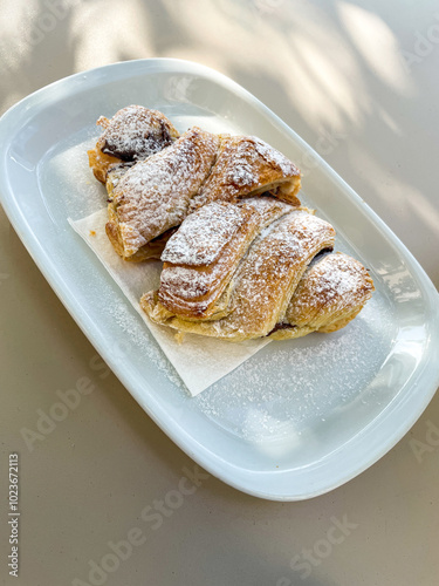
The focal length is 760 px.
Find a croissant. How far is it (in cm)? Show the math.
Position in the image: (255, 274)
Edges: (162, 272), (368, 274)
Size in the image = √((368 - 162)² + (274 - 272)²) = 206 px
True size ≈ 11.5 cm
Depth = focal length · true size / size in the image = 760 · 11.5 / 206 = 42.4 cm
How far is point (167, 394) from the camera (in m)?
0.414
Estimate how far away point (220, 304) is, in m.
0.418
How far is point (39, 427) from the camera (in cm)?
41.4
